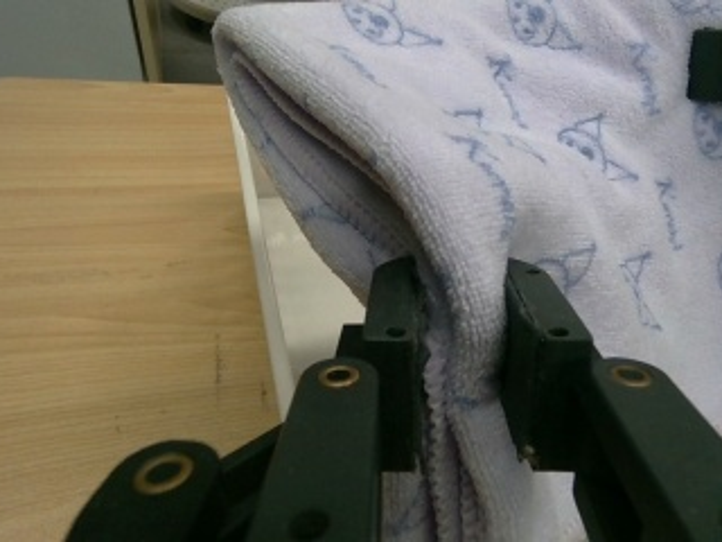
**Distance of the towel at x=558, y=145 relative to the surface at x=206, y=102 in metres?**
0.340

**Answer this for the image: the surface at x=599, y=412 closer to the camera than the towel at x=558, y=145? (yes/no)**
yes

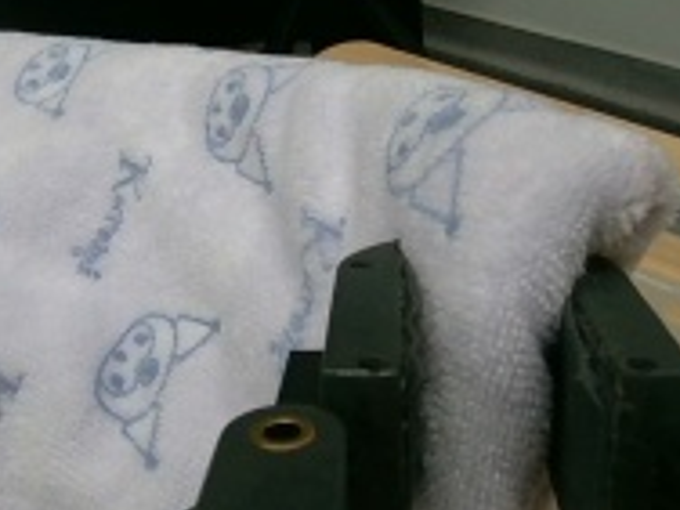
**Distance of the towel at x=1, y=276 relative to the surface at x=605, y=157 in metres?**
0.106

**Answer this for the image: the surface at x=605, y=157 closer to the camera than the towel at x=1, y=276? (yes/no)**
yes

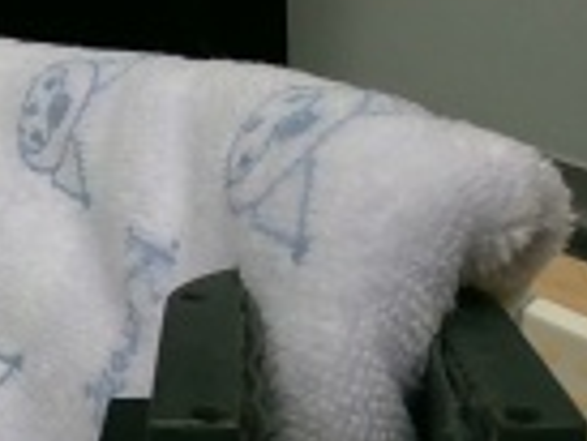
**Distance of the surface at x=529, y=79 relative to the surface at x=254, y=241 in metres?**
1.493

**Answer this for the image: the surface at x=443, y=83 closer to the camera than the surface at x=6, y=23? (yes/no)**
no

